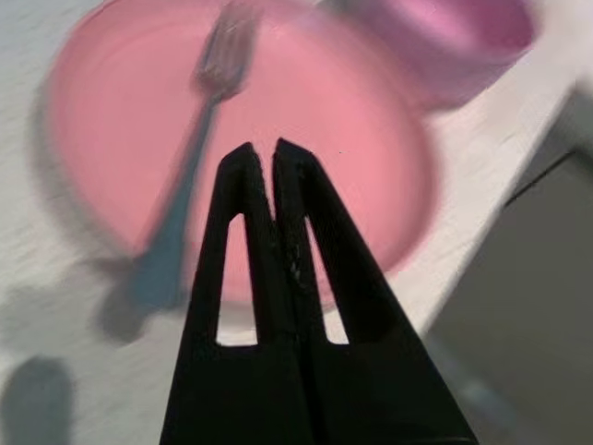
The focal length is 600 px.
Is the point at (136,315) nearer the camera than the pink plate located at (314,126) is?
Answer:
Yes
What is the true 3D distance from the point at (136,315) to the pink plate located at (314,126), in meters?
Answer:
Around 0.145 m.
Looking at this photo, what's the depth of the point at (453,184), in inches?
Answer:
13.8 in from the camera.
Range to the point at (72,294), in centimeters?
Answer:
Roughly 24.2 cm from the viewpoint.
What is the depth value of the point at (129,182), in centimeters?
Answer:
It's about 27.2 cm away.
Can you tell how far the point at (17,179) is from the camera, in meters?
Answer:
0.257 m.
